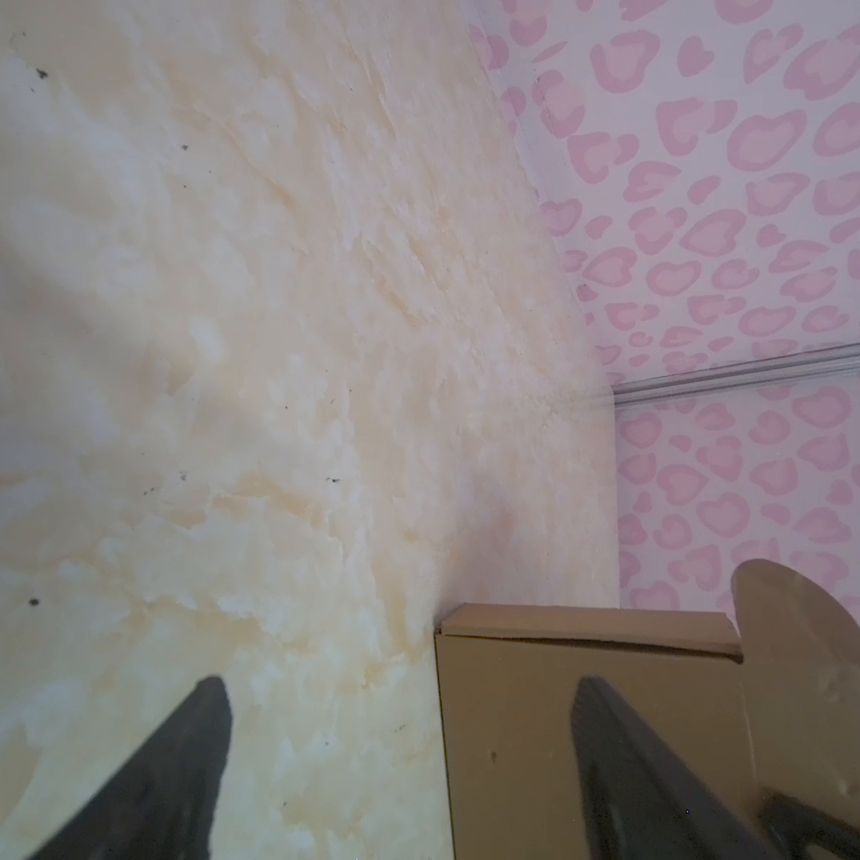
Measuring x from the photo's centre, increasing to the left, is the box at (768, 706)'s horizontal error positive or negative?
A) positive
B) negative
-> B)
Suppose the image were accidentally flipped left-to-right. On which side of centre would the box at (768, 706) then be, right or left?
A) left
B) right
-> A)
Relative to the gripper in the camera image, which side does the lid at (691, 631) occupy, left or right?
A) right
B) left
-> A)
